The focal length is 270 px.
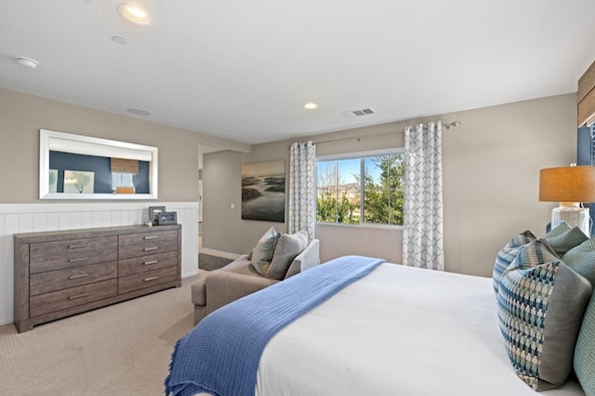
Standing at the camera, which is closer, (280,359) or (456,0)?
(280,359)

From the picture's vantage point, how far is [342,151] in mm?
4552

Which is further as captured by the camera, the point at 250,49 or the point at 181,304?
the point at 181,304

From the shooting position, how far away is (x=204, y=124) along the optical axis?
430 centimetres

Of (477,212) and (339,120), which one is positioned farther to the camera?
(339,120)

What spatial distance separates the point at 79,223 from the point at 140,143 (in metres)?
1.31

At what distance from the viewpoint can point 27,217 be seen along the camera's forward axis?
10.0ft

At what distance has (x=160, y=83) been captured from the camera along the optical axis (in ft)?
9.05

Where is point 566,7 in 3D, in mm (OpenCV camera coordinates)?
(1609, -1139, 1563)

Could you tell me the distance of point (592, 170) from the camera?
6.37ft

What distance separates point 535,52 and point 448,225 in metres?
2.12

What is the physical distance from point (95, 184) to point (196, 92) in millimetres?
1892

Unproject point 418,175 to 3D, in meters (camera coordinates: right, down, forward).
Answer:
(1.70, -0.31, 3.71)

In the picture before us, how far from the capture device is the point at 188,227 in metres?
4.56

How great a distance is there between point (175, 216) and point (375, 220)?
3.10 m

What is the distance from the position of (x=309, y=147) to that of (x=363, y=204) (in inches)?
53.7

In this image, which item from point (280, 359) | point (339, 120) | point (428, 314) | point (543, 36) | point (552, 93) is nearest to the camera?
point (280, 359)

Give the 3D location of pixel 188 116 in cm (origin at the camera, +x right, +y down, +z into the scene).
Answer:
(-153, -115, 387)

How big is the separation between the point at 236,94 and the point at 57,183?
238 cm

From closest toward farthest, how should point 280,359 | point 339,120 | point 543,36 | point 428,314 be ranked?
point 280,359
point 428,314
point 543,36
point 339,120

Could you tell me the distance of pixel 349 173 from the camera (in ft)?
15.3

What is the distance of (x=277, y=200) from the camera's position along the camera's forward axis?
531 cm

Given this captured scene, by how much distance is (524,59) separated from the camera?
7.08 feet
